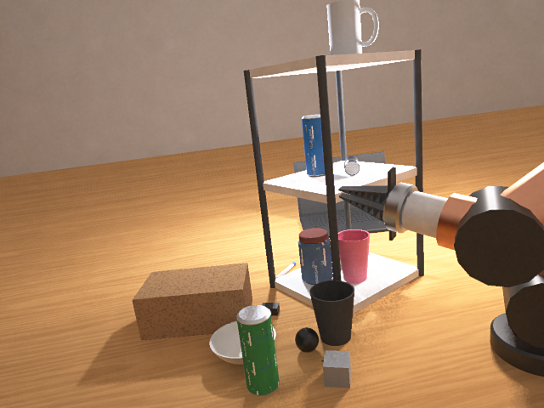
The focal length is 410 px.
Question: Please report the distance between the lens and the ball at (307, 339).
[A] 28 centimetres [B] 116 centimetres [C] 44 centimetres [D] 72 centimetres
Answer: D

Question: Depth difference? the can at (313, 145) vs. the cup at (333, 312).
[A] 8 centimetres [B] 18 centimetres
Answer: B

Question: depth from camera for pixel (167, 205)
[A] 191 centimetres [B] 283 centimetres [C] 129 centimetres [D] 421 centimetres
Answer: A

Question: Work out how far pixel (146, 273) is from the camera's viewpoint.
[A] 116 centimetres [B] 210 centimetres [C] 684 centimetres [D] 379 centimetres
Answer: A

